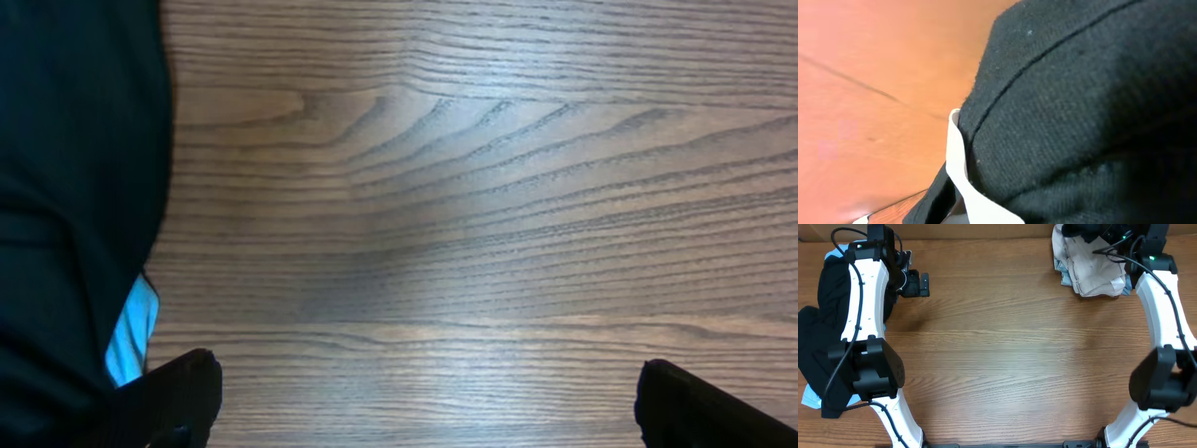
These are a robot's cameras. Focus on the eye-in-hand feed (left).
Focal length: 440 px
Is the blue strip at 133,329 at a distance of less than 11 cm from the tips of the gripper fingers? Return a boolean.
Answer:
false
